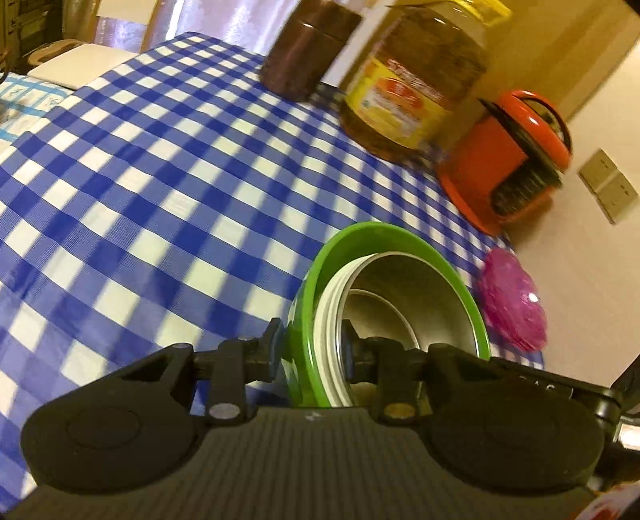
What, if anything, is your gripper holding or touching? Your gripper seems to be at a stack of nested bowls, with its fingers around or just in front of them, though a firm grip isn't clear.
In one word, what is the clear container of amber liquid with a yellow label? Bottle
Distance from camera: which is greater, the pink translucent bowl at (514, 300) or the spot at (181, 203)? the pink translucent bowl at (514, 300)
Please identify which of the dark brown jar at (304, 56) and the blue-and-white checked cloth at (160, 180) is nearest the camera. the blue-and-white checked cloth
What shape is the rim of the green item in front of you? Its rim is round.
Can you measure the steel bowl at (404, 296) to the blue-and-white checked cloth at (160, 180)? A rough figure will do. 10 in
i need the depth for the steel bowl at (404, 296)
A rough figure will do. 8 in
